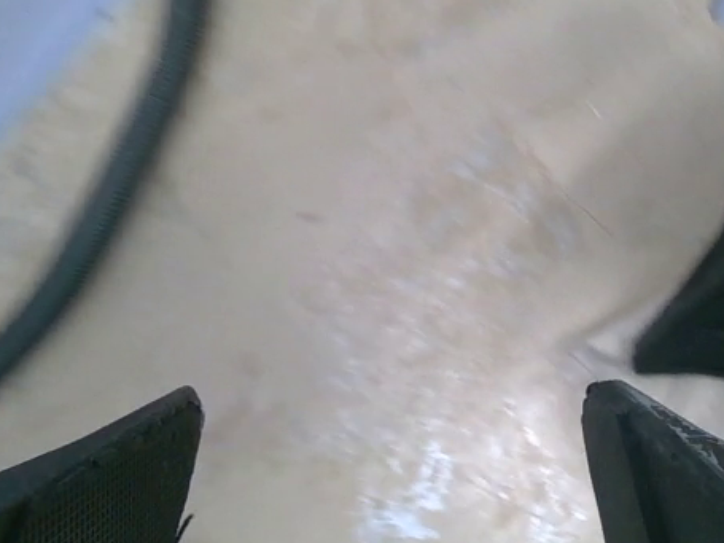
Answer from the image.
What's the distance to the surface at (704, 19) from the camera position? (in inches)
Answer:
12.0 in
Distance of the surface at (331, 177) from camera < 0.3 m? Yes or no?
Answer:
no
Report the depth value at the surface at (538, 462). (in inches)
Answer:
12.8 in
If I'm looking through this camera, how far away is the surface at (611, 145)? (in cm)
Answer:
31.8 cm
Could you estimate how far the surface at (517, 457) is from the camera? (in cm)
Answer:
32.9 cm
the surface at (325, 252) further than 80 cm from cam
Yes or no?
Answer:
no
